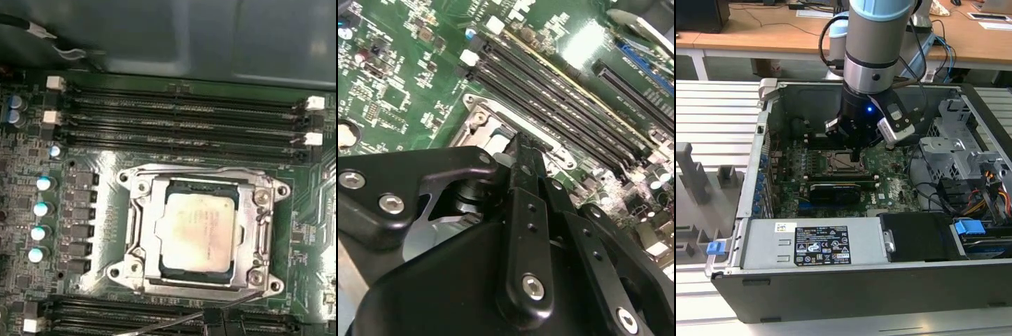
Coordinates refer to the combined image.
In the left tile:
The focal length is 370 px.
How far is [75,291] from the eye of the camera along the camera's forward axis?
0.707 ft

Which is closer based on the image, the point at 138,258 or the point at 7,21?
the point at 7,21

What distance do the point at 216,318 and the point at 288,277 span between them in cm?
8.4

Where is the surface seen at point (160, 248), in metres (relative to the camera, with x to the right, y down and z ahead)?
(-0.004, 0.046, 0.208)

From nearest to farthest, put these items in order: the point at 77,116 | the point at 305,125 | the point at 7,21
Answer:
the point at 7,21 < the point at 305,125 < the point at 77,116

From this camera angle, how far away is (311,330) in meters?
0.185

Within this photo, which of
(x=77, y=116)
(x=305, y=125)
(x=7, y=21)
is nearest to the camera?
(x=7, y=21)

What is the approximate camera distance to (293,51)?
177 millimetres

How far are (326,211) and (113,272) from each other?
0.428 feet

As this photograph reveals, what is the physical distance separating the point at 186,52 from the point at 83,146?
0.081 metres

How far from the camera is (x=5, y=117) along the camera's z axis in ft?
0.759

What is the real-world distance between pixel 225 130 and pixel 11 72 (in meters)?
0.131

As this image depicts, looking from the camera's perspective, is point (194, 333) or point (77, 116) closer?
point (194, 333)

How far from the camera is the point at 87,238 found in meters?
0.217

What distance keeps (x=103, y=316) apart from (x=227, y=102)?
14.4cm

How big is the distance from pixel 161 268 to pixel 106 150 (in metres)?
0.076

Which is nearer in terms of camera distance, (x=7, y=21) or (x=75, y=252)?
(x=7, y=21)

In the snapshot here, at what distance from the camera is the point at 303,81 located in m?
0.211

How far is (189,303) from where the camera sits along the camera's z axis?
0.683 feet

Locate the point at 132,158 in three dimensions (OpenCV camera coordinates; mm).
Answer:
(-21, -6, 221)

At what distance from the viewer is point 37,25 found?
0.612 feet

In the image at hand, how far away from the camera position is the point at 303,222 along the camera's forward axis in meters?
0.209

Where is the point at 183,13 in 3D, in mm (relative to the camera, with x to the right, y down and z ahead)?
(7, -65, 156)
